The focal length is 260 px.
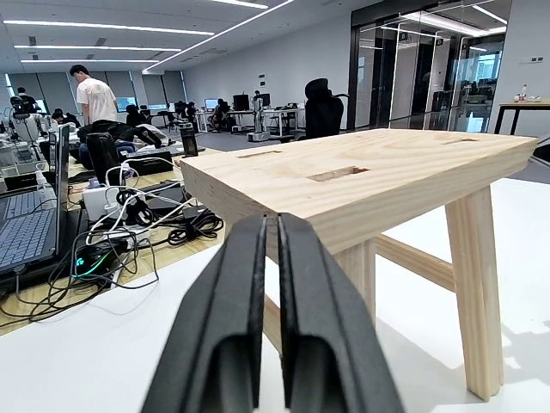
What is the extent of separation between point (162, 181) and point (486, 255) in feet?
3.66

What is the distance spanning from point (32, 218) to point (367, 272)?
810 mm

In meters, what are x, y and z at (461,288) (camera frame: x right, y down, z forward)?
(0.151, 0.060, 0.211)

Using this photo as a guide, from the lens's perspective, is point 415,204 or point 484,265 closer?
point 415,204

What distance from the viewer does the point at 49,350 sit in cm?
32.9

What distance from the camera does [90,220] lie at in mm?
671

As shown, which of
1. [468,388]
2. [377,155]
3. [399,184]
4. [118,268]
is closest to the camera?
[399,184]

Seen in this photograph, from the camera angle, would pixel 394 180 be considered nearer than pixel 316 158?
Yes

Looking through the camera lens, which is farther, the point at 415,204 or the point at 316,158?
the point at 316,158

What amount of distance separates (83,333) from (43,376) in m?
0.07

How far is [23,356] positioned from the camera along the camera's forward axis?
32.1cm

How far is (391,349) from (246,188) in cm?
27.6

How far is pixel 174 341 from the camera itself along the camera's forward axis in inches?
2.06

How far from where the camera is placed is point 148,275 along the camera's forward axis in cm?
47.1

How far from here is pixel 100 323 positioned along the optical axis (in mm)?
368

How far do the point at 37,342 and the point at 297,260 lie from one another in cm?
45.1

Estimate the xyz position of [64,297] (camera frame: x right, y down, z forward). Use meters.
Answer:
(-0.339, 0.135, 0.422)

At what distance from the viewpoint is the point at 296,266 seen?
6.7 centimetres

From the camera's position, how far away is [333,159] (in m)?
0.18

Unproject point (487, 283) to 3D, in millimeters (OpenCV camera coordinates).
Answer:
(166, 54, 202)

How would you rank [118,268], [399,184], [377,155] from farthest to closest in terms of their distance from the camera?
1. [118,268]
2. [377,155]
3. [399,184]

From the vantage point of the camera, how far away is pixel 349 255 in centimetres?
13.2

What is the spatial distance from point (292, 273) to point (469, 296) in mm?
215
